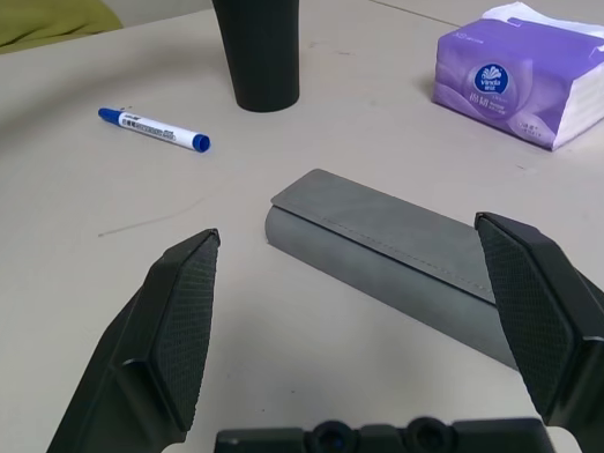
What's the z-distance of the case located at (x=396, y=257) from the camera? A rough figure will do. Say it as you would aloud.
Twenty-three centimetres.
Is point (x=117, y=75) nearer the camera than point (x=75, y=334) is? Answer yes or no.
No.
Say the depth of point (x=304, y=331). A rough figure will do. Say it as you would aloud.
Twenty-three centimetres.
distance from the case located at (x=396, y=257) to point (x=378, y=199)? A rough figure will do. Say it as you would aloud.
Five centimetres.
